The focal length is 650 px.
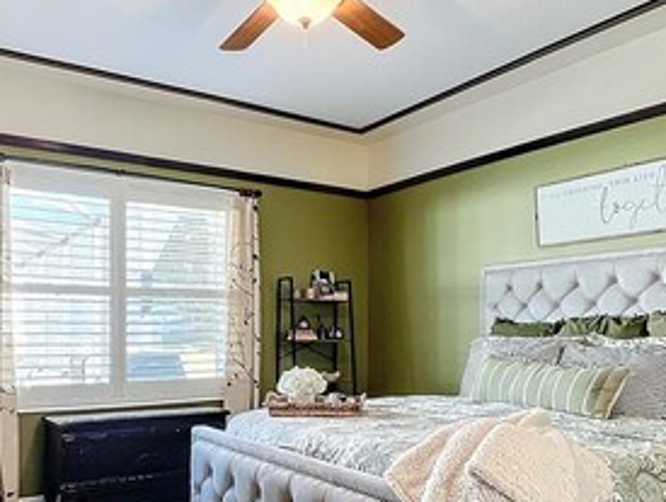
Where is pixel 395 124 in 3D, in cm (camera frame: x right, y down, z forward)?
(50, -99, 557)

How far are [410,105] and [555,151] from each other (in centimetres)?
117

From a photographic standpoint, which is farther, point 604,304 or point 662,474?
point 604,304

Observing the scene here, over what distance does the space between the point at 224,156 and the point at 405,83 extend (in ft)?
4.98

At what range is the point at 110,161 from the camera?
4.72m

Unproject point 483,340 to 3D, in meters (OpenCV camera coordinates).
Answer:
(0.93, 0.58, 4.08)

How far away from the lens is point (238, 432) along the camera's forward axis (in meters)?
3.07

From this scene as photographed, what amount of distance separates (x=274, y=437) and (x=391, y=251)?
322cm

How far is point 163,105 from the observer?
196 inches

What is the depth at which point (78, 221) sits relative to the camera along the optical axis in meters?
4.60

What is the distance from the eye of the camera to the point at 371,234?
608 centimetres

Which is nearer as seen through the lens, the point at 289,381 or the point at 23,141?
the point at 289,381

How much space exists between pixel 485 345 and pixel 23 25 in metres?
3.19

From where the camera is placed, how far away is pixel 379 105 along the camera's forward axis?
5.12 metres

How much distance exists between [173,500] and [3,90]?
115 inches

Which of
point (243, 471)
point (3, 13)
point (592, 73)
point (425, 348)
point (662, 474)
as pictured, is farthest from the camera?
point (425, 348)

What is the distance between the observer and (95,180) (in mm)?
4670

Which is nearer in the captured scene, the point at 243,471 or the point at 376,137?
the point at 243,471

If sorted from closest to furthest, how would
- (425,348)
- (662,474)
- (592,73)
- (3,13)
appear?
(662,474)
(3,13)
(592,73)
(425,348)

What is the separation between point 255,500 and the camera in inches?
107

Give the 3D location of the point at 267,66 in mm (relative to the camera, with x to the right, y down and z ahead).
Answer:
(-427, -1134, 4349)

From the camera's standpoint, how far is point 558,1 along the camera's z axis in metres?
3.54

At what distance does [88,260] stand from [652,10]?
3746 mm
